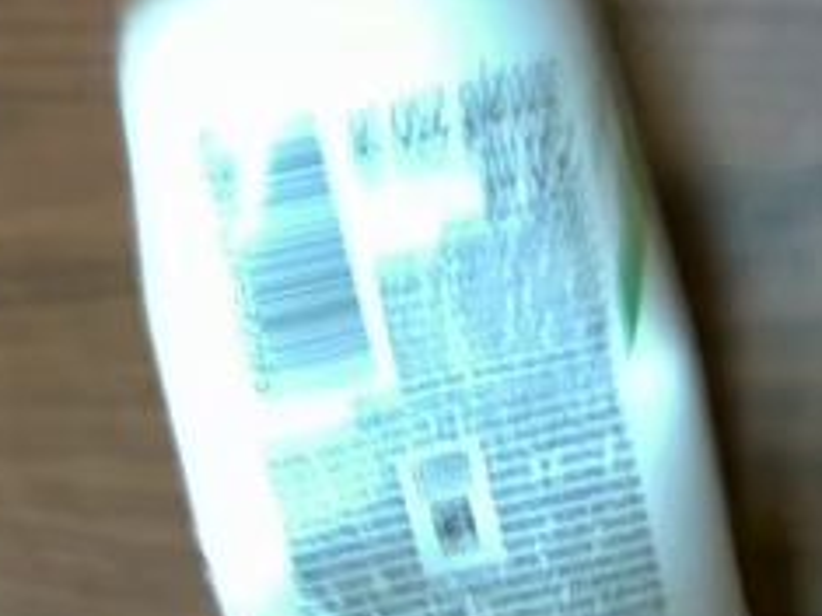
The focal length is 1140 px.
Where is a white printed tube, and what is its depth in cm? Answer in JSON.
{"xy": [421, 323], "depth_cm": 11.2}
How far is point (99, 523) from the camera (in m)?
0.190
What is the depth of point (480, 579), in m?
0.116
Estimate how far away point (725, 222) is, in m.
0.132
